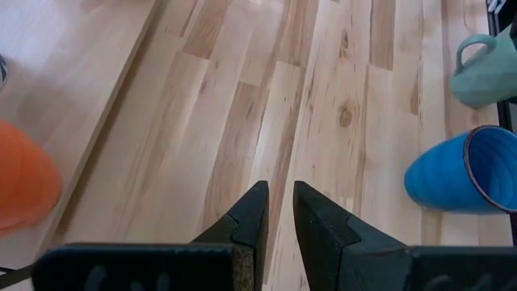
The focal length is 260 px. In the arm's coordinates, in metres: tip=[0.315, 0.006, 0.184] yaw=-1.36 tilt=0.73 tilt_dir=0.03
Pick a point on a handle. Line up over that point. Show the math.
Handle: pixel (477, 39)
Going straight down, the gripper lands at: (242, 227)
Offset right in the image: about 0.301 m
Offset up in the image: about 0.238 m
Image right, in the arm's axes = (cos(yaw), sin(yaw)) = (cos(-1.36), sin(-1.36)) = (0.209, -0.978)
Image up, in the arm's axes = (-sin(yaw), cos(yaw)) = (0.978, 0.209)
Move = offset right * image right + offset up * image up = 0.301 * (0.209, -0.978) + 0.238 * (0.978, 0.209) = (0.296, -0.245) m
New position = tip + move = (0.315, 0.006) + (0.296, -0.245) = (0.611, -0.239) m
Length of the move = sqrt(0.296^2 + (-0.245)^2) = 0.384 m
Lined up already (within 0.02 m)? 0.384 >= 0.02, so no
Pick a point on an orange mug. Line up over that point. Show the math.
Orange mug: pixel (29, 173)
Going straight down, the gripper lands at: (242, 227)
Offset right in the image: about -0.157 m
Offset up in the image: about 0.025 m
Image right, in the arm's axes = (cos(yaw), sin(yaw)) = (cos(-1.36), sin(-1.36)) = (0.209, -0.978)
Image up, in the arm's axes = (-sin(yaw), cos(yaw)) = (0.978, 0.209)
Move = offset right * image right + offset up * image up = -0.157 * (0.209, -0.978) + 0.025 * (0.978, 0.209) = (-0.008, 0.159) m
New position = tip + move = (0.315, 0.006) + (-0.008, 0.159) = (0.307, 0.165) m
Length of the move = sqrt((-0.008)^2 + 0.159^2) = 0.159 m
Lined up already (within 0.02 m)? 0.159 >= 0.02, so no
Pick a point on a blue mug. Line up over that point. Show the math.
Blue mug: pixel (460, 178)
Going straight down, the gripper lands at: (242, 227)
Offset right in the image: about 0.200 m
Offset up in the image: about 0.040 m
Image right, in the arm's axes = (cos(yaw), sin(yaw)) = (cos(-1.36), sin(-1.36)) = (0.209, -0.978)
Image up, in the arm's axes = (-sin(yaw), cos(yaw)) = (0.978, 0.209)
Move = offset right * image right + offset up * image up = 0.200 * (0.209, -0.978) + 0.040 * (0.978, 0.209) = (0.081, -0.187) m
New position = tip + move = (0.315, 0.006) + (0.081, -0.187) = (0.396, -0.181) m
Length of the move = sqrt(0.081^2 + (-0.187)^2) = 0.204 m
Lined up already (within 0.02 m)? 0.204 >= 0.02, so no
